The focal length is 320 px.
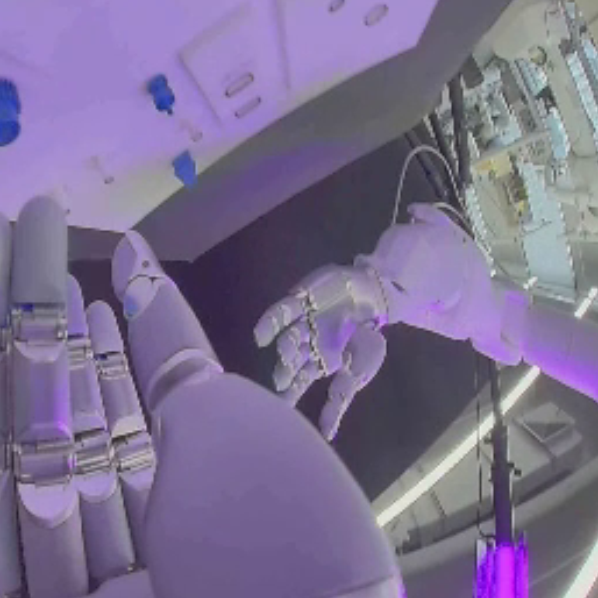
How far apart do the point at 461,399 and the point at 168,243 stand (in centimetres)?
154.8

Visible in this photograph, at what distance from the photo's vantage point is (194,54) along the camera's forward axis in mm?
174

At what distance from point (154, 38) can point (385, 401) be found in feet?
4.399

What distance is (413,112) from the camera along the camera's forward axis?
591 mm

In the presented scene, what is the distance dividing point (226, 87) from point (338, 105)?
0.692 ft

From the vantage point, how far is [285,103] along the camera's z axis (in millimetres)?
313

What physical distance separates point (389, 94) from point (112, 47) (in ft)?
1.325

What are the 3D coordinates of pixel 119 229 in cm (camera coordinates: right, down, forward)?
(-22.2, -8.1, 35.7)

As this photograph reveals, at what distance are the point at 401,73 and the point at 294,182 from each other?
1.040 feet

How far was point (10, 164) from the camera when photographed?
13.7 centimetres

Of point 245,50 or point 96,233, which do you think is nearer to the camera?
point 245,50

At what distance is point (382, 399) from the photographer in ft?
4.339

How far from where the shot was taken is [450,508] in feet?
9.885

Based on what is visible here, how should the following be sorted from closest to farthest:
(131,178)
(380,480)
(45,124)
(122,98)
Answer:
(45,124) → (122,98) → (131,178) → (380,480)

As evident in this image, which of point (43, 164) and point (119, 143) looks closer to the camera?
point (43, 164)

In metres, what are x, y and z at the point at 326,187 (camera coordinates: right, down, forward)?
(0.077, -0.225, 0.807)

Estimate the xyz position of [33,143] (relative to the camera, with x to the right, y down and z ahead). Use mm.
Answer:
(-153, -89, 142)

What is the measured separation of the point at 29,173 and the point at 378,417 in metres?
1.359

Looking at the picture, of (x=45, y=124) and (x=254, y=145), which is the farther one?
(x=254, y=145)

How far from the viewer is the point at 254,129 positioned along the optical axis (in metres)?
0.332

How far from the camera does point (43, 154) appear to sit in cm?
15.6

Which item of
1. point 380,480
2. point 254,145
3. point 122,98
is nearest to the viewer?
point 122,98

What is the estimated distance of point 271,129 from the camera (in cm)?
36.2
